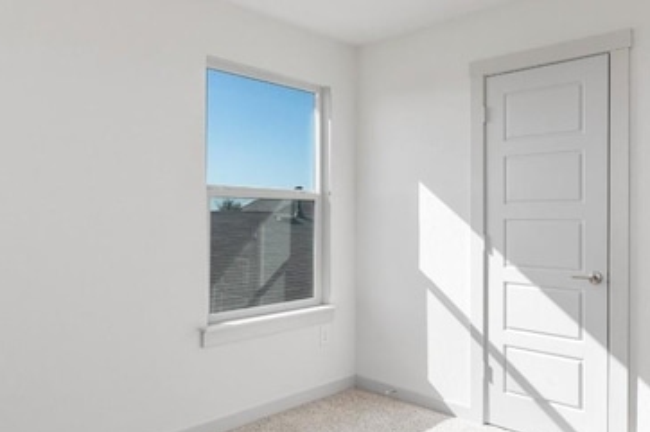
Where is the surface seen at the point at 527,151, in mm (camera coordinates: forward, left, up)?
(3046, -1174, 376)

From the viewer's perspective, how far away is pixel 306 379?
12.6ft

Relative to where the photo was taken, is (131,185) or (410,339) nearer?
(131,185)

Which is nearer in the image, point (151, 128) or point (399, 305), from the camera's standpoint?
point (151, 128)

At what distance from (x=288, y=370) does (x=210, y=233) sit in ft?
3.43

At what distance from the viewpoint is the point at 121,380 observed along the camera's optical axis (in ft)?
9.87

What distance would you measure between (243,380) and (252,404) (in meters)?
0.17

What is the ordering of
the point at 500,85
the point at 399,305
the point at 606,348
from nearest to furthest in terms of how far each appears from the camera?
the point at 606,348
the point at 500,85
the point at 399,305

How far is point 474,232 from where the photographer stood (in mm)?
3307

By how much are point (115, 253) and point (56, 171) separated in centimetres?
48

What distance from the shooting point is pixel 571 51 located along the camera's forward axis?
2823mm

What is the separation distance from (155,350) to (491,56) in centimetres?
255

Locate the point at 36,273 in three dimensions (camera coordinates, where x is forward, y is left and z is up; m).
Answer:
(2.75, 1.28, -0.26)

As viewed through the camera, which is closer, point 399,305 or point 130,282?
point 130,282

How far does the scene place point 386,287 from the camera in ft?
12.8

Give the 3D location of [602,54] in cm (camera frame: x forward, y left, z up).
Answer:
(271, -146, 85)

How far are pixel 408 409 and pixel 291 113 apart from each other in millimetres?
2146

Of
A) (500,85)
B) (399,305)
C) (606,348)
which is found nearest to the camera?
(606,348)

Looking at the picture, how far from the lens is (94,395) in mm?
2921

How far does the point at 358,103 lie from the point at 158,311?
2.01 m

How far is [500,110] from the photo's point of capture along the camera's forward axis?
3.19 meters

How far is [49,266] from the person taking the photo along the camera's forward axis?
279 centimetres

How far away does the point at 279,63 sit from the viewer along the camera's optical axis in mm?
3665
